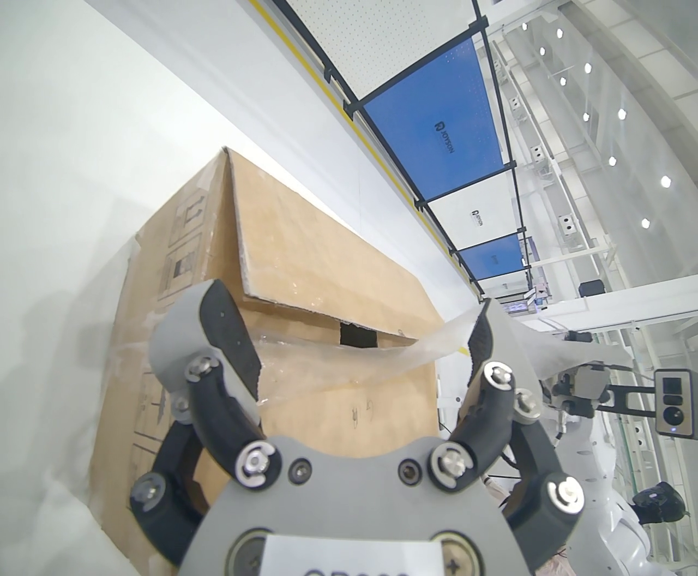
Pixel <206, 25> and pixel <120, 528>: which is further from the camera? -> Pixel <206, 25>.
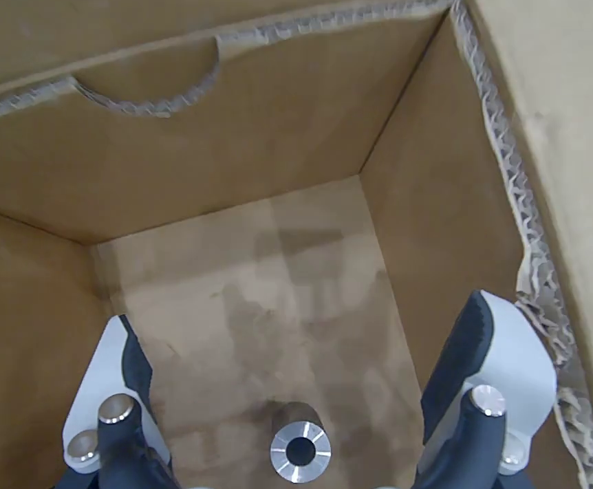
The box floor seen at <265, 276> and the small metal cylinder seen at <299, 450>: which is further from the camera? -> The box floor.
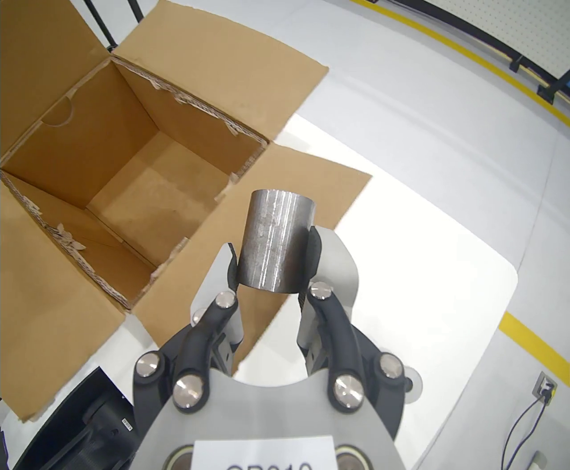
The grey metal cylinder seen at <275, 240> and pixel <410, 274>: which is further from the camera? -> Pixel <410, 274>.
